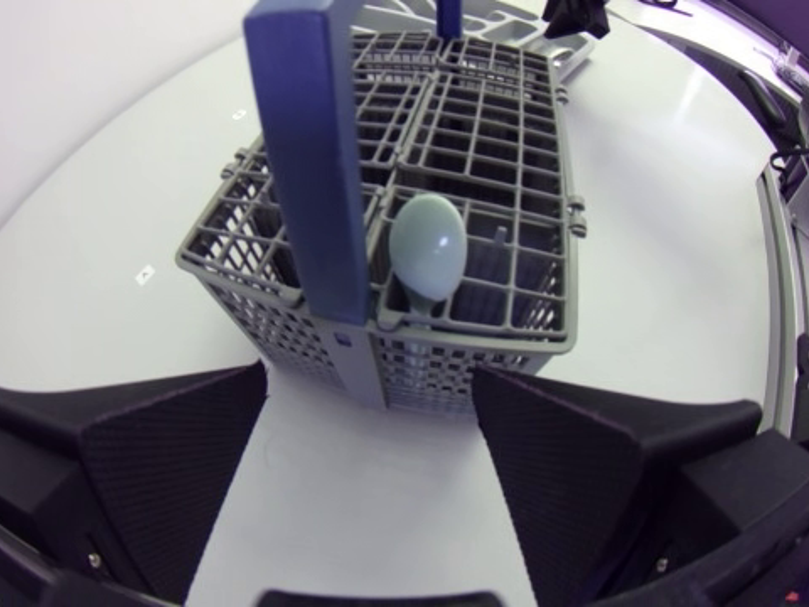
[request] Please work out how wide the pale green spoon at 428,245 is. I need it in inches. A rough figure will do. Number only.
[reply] 1
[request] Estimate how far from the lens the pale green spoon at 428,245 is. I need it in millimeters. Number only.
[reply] 104
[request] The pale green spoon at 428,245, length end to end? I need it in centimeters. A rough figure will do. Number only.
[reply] 4
